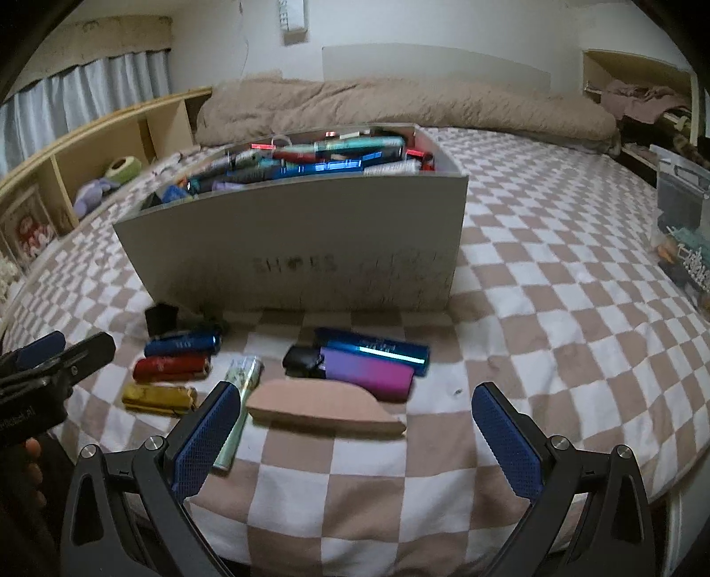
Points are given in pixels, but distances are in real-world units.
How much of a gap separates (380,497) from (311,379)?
0.254 ft

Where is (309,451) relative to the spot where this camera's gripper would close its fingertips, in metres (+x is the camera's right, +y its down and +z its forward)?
(-0.027, 0.043, 0.004)

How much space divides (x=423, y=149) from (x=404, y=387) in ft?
0.888

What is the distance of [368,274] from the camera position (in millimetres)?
199

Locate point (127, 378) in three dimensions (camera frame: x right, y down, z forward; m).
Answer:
(-0.202, 0.065, 0.170)

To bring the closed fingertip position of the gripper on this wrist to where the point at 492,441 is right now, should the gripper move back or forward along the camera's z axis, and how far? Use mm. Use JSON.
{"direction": "back", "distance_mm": 45}

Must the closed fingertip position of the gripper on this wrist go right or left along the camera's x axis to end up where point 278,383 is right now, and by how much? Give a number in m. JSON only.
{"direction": "left", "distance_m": 0.048}

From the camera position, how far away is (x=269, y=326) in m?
0.212

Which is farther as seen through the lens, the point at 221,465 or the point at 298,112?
the point at 298,112

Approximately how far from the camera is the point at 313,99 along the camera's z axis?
865mm

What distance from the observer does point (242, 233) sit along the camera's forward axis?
0.582 feet

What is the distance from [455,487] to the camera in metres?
0.111

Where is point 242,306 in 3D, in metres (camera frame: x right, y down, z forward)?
(-0.103, 0.001, 0.230)

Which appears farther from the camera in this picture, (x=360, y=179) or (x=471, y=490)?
(x=360, y=179)

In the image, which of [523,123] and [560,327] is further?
[523,123]

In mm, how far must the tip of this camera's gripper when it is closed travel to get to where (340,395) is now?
24

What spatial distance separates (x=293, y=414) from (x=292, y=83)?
1.292m

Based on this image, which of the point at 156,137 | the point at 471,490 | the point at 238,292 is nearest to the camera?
the point at 471,490

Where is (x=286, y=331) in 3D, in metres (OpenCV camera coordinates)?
(-0.055, 0.021, 0.207)

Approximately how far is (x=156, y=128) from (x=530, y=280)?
4.835 feet

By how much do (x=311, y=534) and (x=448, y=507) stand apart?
0.070 m

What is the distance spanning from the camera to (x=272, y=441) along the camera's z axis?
0.138 meters

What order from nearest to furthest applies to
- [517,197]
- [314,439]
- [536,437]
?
[536,437]
[314,439]
[517,197]

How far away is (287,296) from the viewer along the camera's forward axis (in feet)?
0.718

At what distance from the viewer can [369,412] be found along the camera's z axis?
5.39 inches

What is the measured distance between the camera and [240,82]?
2.709ft

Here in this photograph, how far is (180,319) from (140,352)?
53mm
